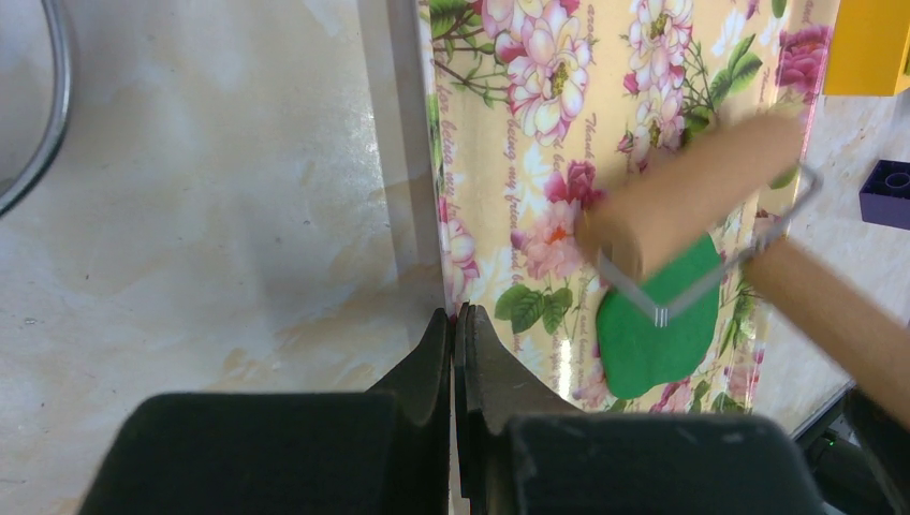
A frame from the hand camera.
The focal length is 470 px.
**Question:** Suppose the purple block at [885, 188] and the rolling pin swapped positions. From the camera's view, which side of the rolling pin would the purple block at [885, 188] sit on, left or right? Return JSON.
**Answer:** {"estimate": "left"}

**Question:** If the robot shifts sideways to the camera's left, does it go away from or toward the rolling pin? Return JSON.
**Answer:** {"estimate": "away from"}

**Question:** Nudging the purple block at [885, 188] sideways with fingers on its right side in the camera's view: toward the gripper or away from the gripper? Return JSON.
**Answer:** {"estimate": "toward the gripper"}

